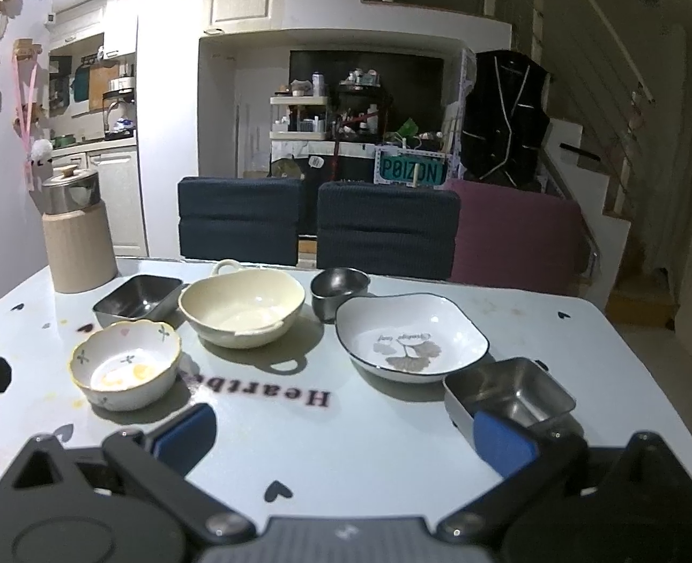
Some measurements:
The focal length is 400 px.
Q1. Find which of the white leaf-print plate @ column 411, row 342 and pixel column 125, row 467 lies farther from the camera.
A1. The white leaf-print plate @ column 411, row 342, by depth.

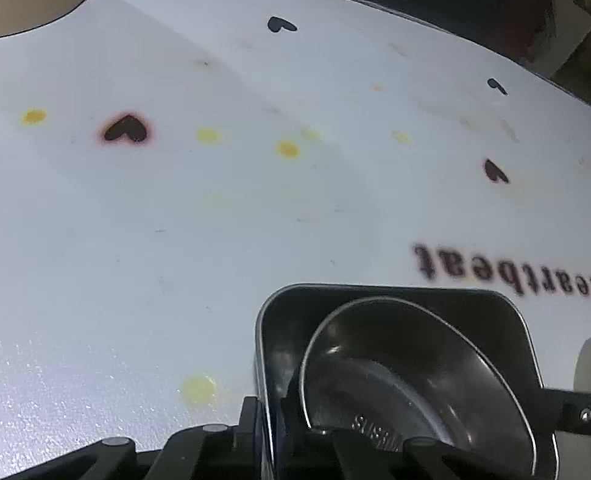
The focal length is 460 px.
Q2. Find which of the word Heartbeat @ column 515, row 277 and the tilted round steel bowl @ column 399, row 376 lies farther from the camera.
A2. The word Heartbeat, by depth.

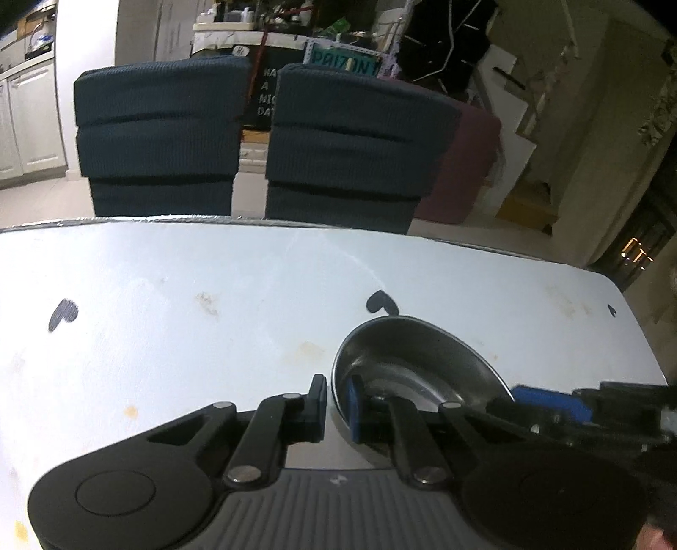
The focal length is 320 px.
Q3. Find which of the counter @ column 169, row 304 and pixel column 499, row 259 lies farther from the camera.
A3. Pixel column 499, row 259, by depth.

